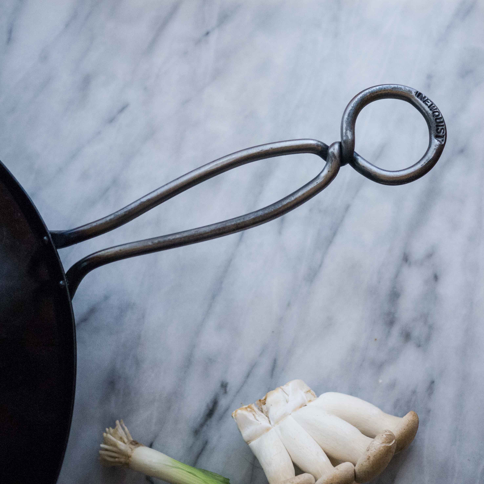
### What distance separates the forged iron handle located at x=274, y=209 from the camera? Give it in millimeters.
353 mm

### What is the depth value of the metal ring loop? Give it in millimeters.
350 mm

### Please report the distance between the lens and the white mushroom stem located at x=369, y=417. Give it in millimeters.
417 mm

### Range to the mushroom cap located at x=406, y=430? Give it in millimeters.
412 mm

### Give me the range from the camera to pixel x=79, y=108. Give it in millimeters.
463 mm

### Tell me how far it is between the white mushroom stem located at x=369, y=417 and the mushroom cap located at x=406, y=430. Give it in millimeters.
24 mm

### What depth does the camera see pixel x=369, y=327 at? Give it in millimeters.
453 mm

